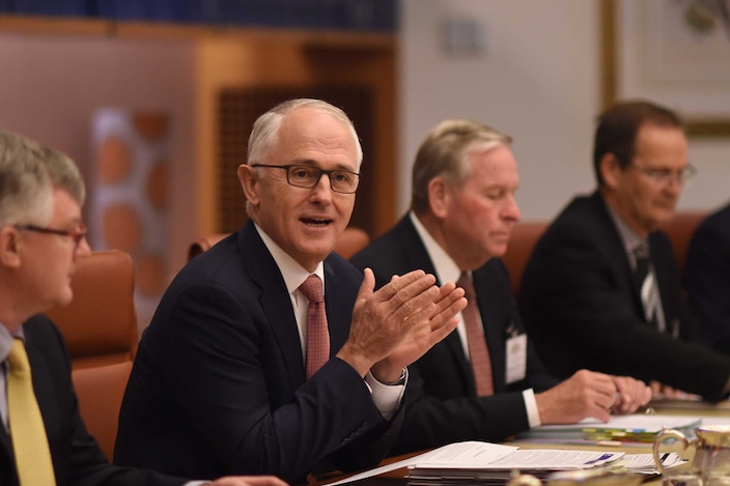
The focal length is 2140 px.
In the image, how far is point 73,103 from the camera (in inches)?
543

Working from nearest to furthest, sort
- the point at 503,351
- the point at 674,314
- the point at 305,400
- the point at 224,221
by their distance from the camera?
the point at 305,400
the point at 503,351
the point at 674,314
the point at 224,221

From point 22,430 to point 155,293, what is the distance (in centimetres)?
1102

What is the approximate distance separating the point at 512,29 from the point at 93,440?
25.9 feet

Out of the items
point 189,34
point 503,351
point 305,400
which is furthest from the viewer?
point 189,34

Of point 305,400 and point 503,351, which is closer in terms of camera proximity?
point 305,400

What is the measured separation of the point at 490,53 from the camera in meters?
11.4

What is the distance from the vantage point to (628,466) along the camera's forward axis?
155 inches

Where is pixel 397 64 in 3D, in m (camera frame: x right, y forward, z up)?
(0.18, 11.80, 0.98)

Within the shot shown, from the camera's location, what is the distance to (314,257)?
4.20 m

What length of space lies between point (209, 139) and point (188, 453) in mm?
10560

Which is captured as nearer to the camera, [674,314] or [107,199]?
[674,314]

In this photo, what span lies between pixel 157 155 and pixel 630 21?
4.55 meters

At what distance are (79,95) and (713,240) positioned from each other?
7.30 metres

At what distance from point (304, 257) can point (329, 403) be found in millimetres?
449

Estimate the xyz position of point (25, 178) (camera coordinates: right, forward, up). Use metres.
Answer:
(-0.51, 3.23, 0.10)

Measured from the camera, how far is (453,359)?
5.24m

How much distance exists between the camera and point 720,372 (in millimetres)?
5673

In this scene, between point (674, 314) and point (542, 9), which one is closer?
point (674, 314)

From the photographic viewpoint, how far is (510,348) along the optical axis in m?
5.56

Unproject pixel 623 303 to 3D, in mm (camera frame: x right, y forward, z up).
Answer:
(740, 6115, -172)

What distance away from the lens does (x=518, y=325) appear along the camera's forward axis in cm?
570

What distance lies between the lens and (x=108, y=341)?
4.98 meters
